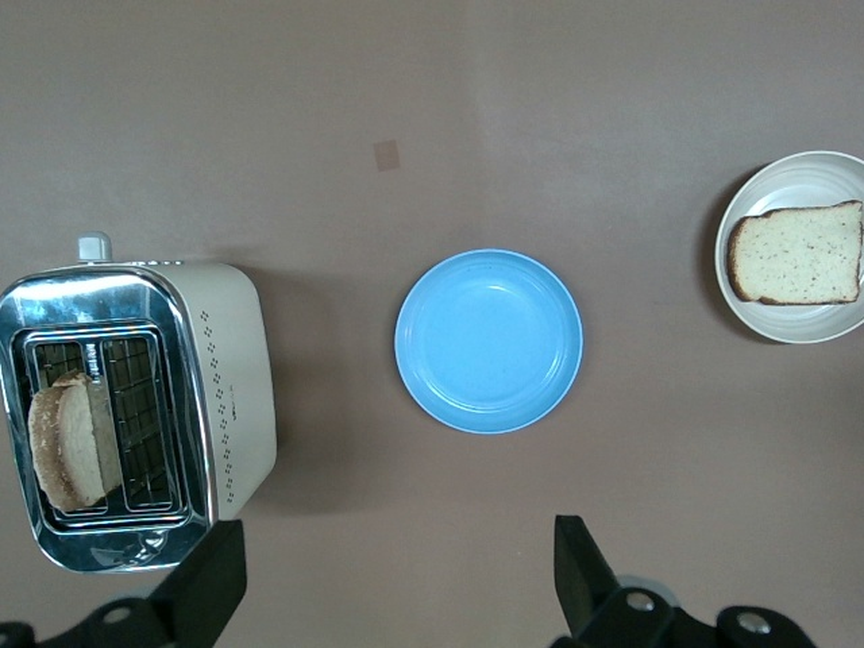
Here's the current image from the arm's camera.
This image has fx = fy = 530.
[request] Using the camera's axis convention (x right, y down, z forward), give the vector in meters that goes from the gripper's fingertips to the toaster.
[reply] (-0.195, -0.059, 0.233)
